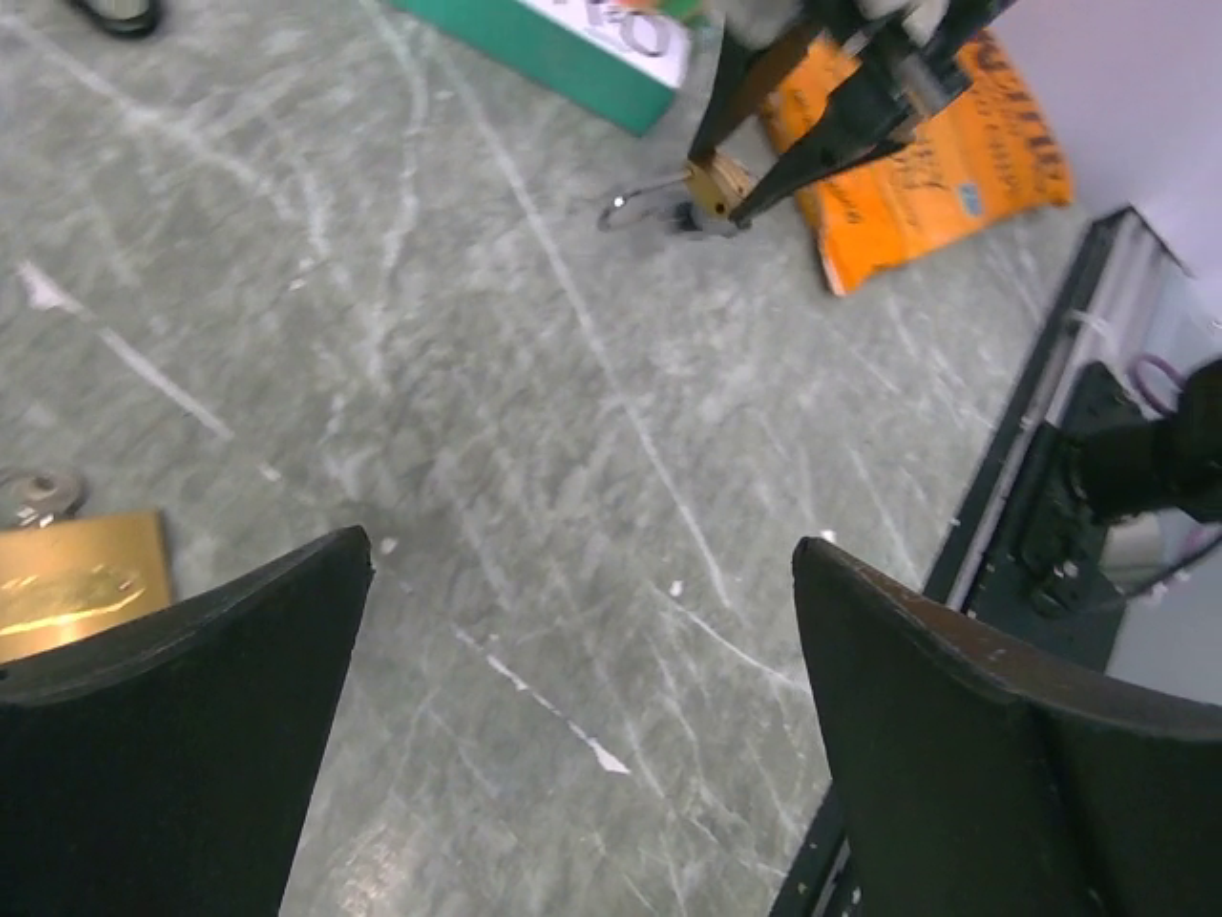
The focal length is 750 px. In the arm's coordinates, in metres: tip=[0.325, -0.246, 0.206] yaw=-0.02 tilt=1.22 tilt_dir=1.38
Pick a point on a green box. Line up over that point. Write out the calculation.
Green box: pixel (617, 58)
Going straight down, the gripper lands at: (404, 623)
Gap right in the picture ≈ 0.071 m
Gap up in the picture ≈ 0.285 m
Picture right, in the arm's axes = (cos(yaw), sin(yaw)) = (cos(-0.02), sin(-0.02)) = (1.000, -0.020)
Picture up, in the arm's axes = (-sin(yaw), cos(yaw)) = (0.020, 1.000)
Move = gap right · picture right + gap up · picture up = 0.071 · (1.000, -0.020) + 0.285 · (0.020, 1.000) = (0.077, 0.284) m
Target = tip + move = (0.325, -0.246) + (0.077, 0.284) = (0.402, 0.038) m
Length of the move = √(0.077² + 0.284²) = 0.294 m
Already lined up (within 0.02 m)? 0.294 ≥ 0.02, so no
